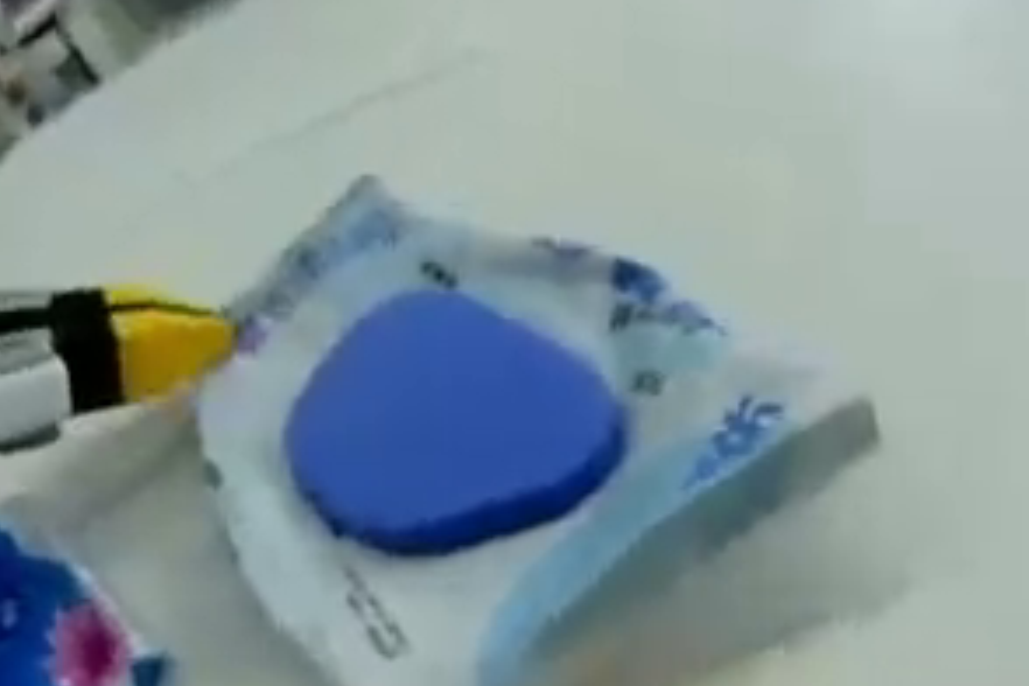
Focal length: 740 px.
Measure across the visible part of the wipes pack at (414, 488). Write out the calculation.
Actual size ~ 12.6 cm
Edge pixels: (273, 614), (659, 274)
Size in the image = sqrt((659 - 273)**2 + (614 - 274)**2) = 514 px
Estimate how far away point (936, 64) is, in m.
0.226
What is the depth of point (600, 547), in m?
0.135
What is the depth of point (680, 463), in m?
0.138
